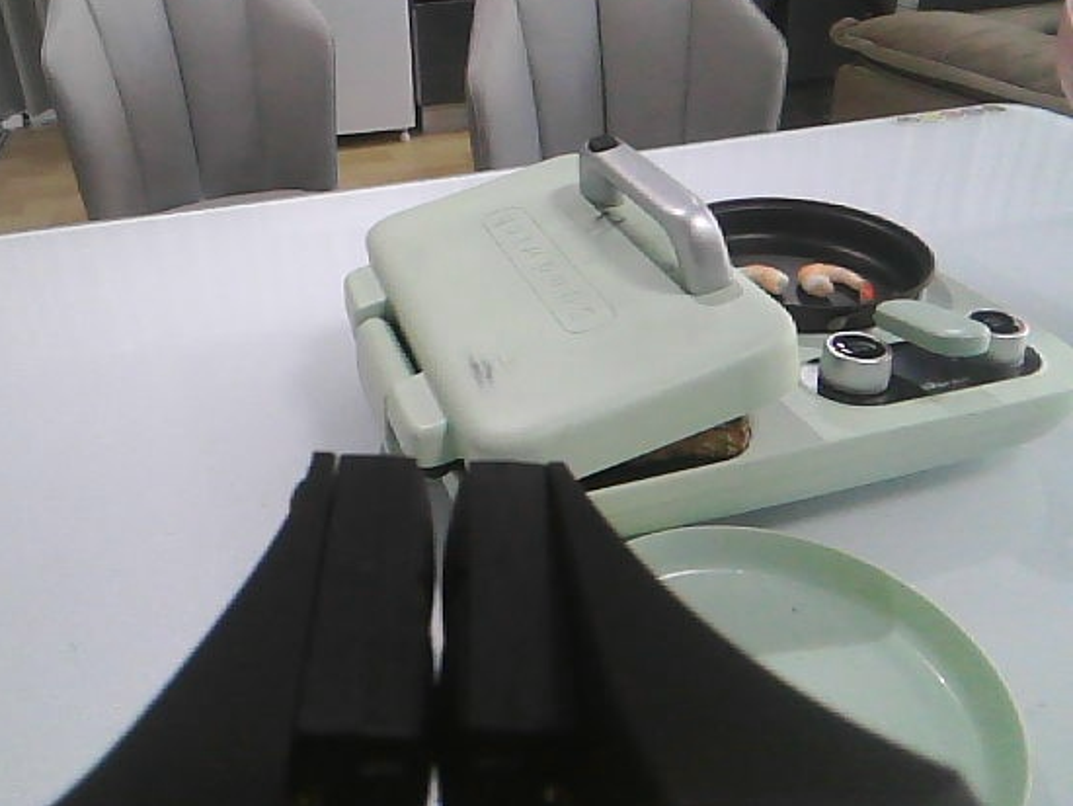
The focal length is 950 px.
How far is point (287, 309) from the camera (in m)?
0.733
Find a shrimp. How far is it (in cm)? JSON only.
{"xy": [820, 278], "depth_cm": 59.9}
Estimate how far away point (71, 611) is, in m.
0.464
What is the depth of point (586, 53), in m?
1.468
